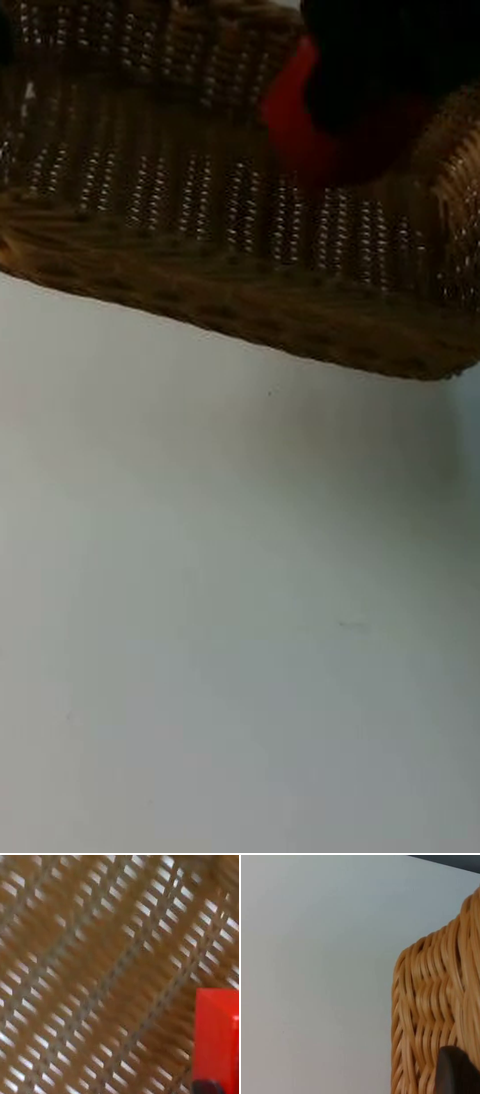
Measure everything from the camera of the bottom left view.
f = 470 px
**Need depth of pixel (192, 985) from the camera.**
21.7 cm

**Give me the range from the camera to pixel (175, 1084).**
21.8 cm

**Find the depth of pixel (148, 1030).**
21.7 cm

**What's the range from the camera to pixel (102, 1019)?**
21.8 cm

